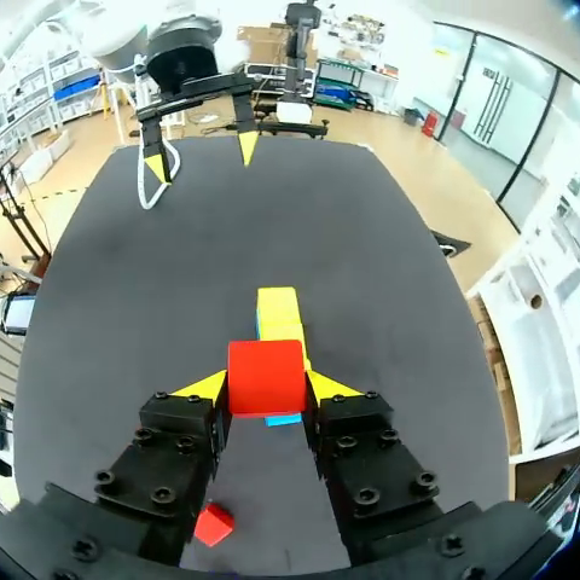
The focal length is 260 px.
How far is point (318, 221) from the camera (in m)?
0.39
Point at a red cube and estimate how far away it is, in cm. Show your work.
Position in the image: (266, 375)
Endpoints: (227, 378), (305, 378)
Span in pixels = 305 - 227 = 78 px
Actual span: about 3.1 cm
Distance from the camera = focal length * actual span / span in pixels = 260 * 3.1 / 78 = 10.3 cm
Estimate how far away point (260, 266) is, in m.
0.33
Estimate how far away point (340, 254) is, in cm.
35.9
